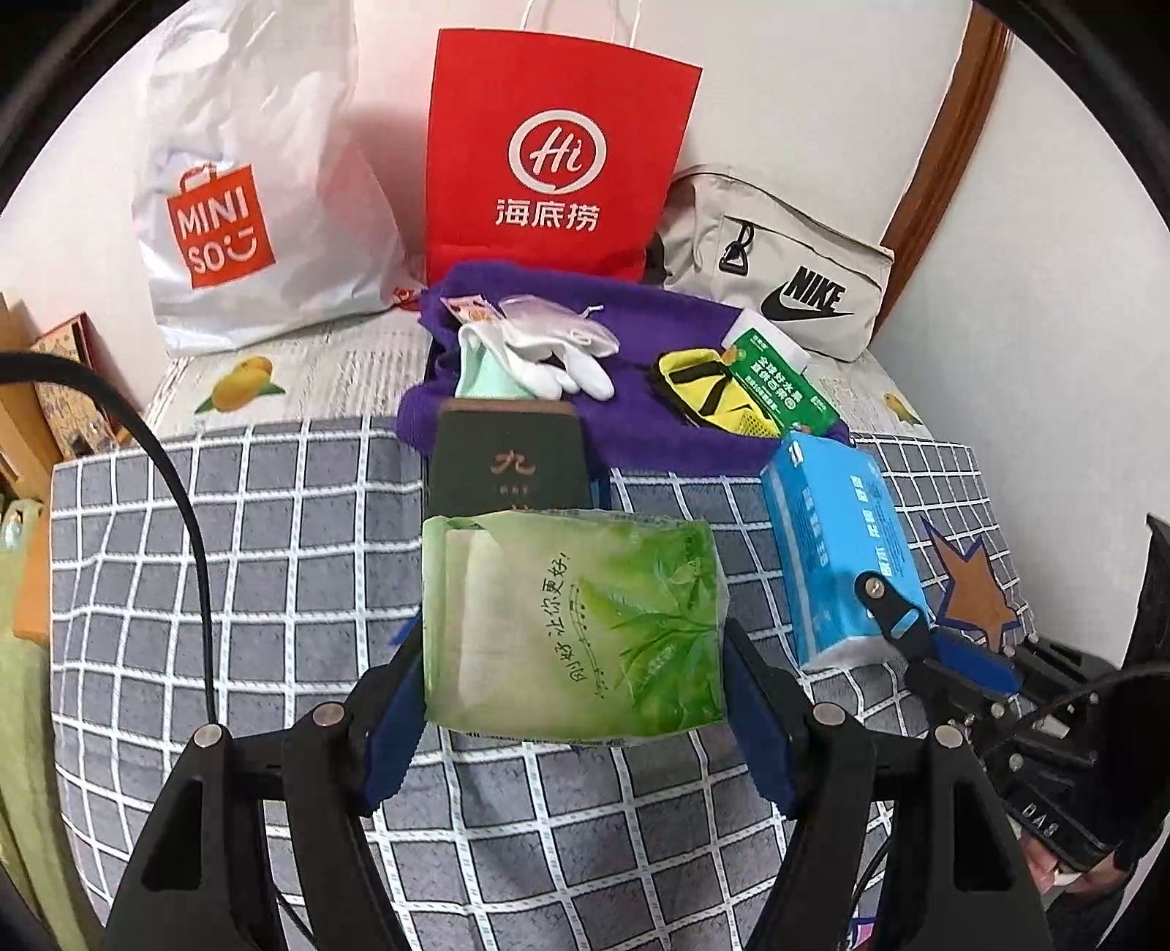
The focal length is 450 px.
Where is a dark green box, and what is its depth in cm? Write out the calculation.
Position in the image: (509, 461)
Edge pixels: (430, 460), (586, 447)
Size in the image = sqrt((586 - 430)**2 + (460 - 447)**2) = 157 px
Real size ~ 8.0 cm
Distance = focal length * real size / size in the image = 450 * 8.0 / 157 = 22.9 cm
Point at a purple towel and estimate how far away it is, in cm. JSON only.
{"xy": [659, 315], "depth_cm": 42.7}
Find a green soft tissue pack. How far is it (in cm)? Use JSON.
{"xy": [578, 586], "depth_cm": 10.2}
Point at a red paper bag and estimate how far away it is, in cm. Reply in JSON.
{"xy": [556, 162], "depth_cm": 31.0}
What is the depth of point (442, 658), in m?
0.09
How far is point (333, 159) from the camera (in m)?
0.21
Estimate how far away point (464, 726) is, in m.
0.09
